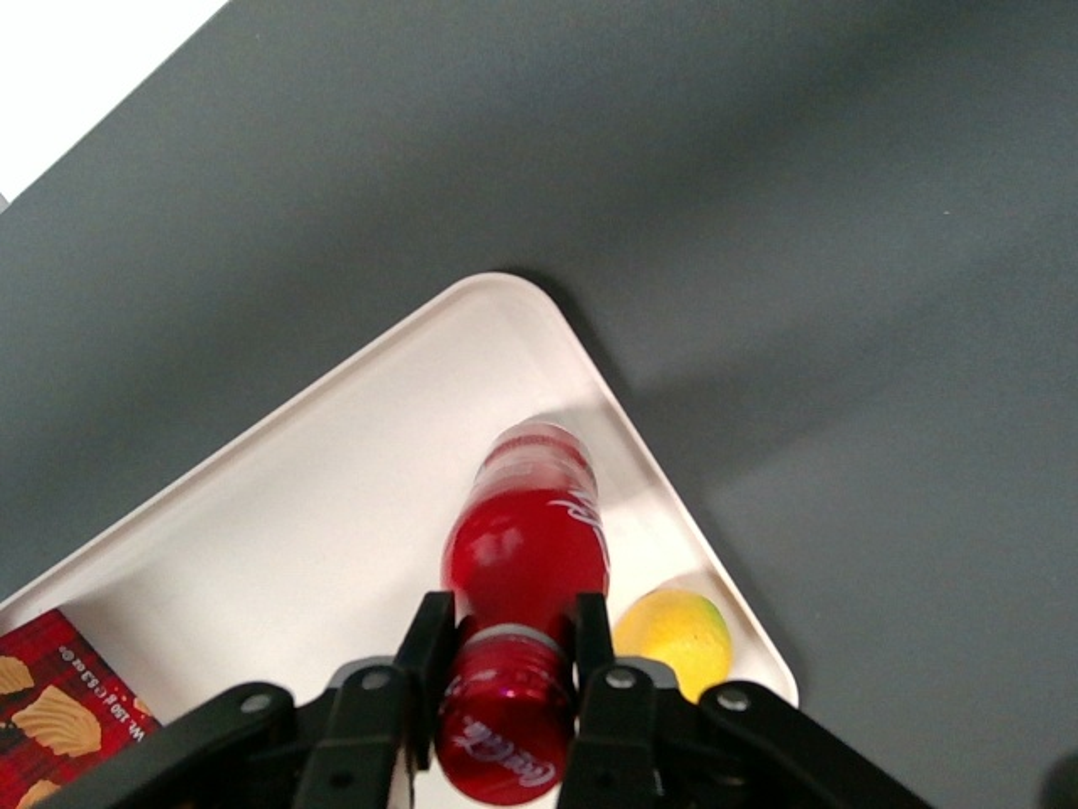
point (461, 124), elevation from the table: 0.000 meters
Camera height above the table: 0.297 meters
